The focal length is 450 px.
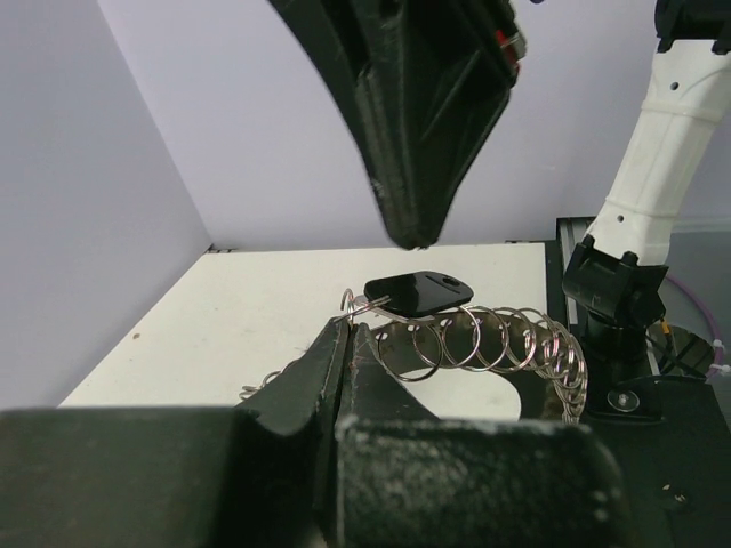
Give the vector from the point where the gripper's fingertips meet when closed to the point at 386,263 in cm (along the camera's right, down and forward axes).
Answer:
(4.7, -4.5, 65.0)

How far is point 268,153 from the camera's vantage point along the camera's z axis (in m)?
0.853

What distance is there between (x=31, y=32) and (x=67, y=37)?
0.200 ft

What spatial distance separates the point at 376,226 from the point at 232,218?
0.326m

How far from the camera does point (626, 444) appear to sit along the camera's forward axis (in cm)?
44.3

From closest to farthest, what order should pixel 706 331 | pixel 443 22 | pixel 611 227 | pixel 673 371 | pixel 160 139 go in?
pixel 443 22, pixel 611 227, pixel 673 371, pixel 706 331, pixel 160 139

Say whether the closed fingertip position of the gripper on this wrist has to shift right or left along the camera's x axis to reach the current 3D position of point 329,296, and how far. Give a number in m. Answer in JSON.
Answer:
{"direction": "left", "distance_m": 0.051}

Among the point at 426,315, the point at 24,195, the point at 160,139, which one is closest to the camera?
the point at 426,315

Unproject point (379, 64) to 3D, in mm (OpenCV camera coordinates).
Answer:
(6, -75, 157)

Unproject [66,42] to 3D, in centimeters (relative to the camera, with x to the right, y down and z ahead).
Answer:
(-47.0, -37.5, 70.4)

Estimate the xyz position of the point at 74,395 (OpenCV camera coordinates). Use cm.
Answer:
(-44.8, 18.1, 69.0)

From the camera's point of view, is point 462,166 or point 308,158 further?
point 308,158

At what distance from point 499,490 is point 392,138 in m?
0.144

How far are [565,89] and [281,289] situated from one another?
55.2 centimetres

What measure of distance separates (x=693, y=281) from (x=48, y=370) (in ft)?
3.080

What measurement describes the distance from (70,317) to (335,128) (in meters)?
0.536

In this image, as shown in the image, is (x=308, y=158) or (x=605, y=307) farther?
(x=308, y=158)

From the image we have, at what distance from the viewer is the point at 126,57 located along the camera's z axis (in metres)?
0.811

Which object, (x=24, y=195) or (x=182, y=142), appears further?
(x=182, y=142)

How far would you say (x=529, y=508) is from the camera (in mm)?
30

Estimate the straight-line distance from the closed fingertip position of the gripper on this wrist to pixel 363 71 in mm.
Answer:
95

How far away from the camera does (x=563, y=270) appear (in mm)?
684

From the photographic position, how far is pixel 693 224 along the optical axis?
27.03 inches

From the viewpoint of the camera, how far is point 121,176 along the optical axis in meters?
0.801

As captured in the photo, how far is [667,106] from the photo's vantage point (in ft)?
1.249

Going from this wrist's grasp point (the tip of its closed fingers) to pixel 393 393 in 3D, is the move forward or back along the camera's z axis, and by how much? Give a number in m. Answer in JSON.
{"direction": "back", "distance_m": 0.063}

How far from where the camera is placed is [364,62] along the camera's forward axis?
166 millimetres
